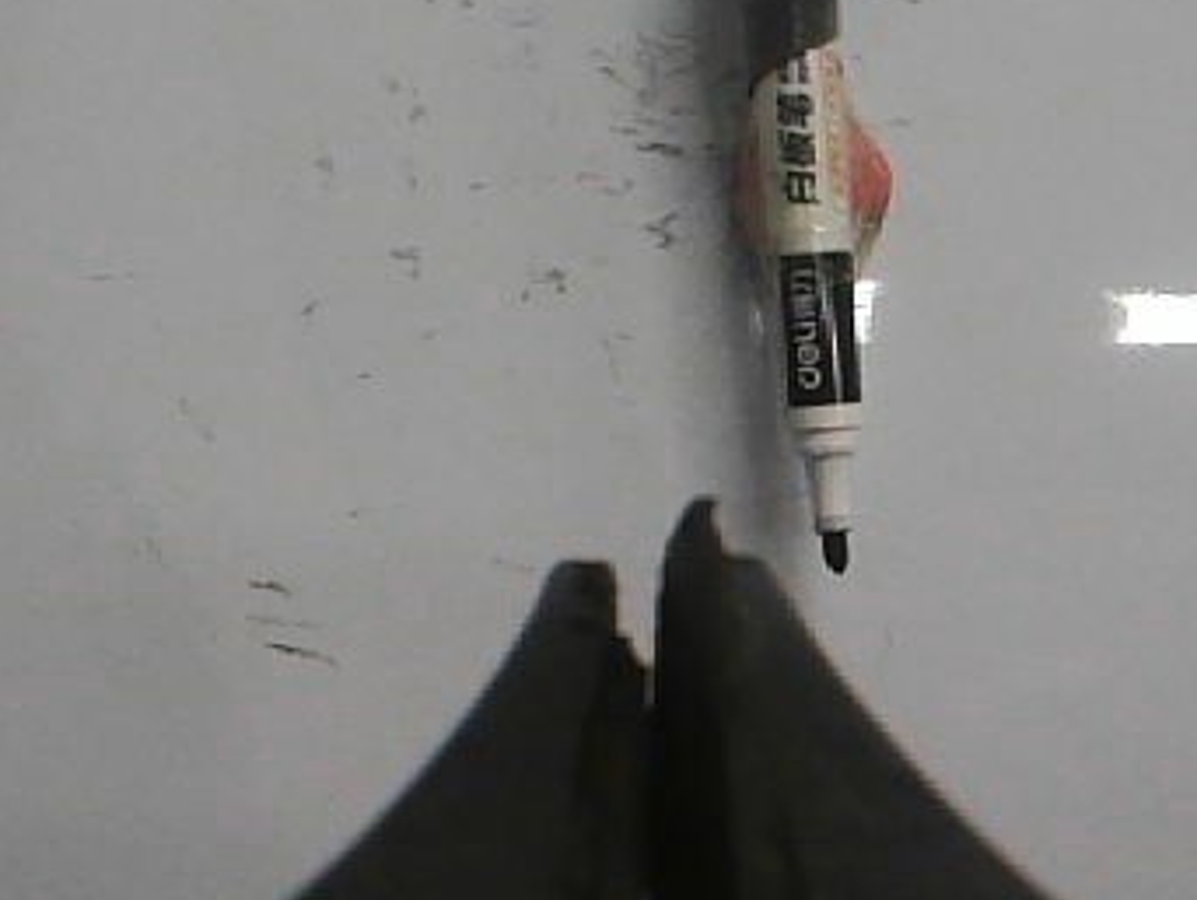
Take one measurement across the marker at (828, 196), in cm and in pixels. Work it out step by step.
Physical size ≈ 2.8 cm
Edges: (739, 201), (886, 194)
Size in pixels = √((886 − 739)² + (201 − 194)²) = 147 px
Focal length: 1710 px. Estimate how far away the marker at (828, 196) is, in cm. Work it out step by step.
Distance = focal length × physical size ÷ size in pixels = 1710 × 2.8 ÷ 147 = 32.6 cm
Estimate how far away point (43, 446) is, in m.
0.328
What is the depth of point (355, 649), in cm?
32.6
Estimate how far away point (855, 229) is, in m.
0.319
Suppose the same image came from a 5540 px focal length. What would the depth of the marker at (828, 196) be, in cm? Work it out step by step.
Distance = focal length × physical size ÷ size in pixels = 5540 × 2.8 ÷ 147 = 105.5 cm
